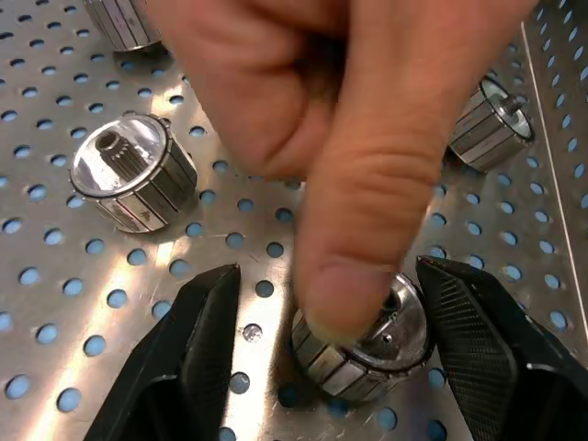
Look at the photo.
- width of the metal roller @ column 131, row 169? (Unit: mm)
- 39 mm.
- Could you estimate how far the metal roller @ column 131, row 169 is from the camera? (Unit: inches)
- 4.6 in.
